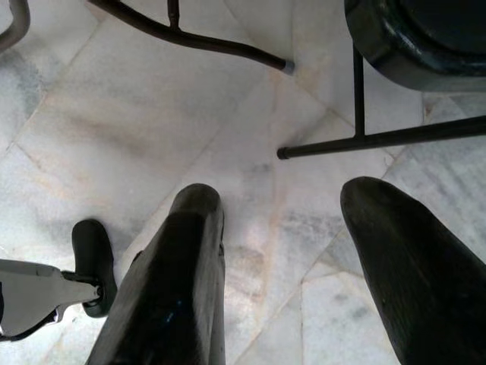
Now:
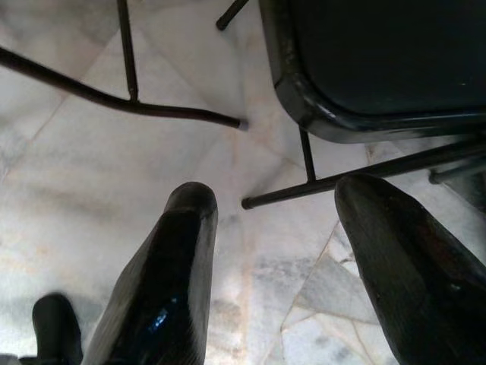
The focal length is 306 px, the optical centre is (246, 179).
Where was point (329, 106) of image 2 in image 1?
[416, 38]
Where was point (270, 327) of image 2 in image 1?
[291, 278]
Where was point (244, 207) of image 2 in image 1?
[280, 157]
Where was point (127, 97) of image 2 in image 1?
[167, 23]
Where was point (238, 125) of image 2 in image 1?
[282, 67]
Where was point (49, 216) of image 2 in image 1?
[84, 145]
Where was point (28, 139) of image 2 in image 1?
[65, 64]
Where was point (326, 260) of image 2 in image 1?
hidden
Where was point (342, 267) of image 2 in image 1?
hidden
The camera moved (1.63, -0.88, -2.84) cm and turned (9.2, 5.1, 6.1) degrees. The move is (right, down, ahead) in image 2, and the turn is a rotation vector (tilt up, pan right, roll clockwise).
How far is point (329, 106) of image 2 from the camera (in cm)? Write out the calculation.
In image 1: (416, 38)
Lens distortion: small
With the camera's turn undone = (416, 38) rotated by (-9.2, -5.1, -6.1) degrees = (362, 84)
Shift in x = 362 - 329 = 33 px
Pixels from centre = 362 - 246 = 116 px
Depth = (focal length * move right - pixels from centre * move ahead) / shift = (306 * 1.63 - 116 * (-2.84)) / 33 = (498.78 - (-329.44)) / 33 = 828.22 / 33 = 25.1 cm
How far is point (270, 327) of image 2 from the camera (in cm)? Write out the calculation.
In image 1: (291, 278)
Lens distortion: small
With the camera's turn undone = (291, 278) rotated by (-9.2, -5.1, -6.1) degrees = (279, 330)
Shift in x = 279 - 270 = 9 px, too small to triangulate
Estimated depth ~ 61.9 cm
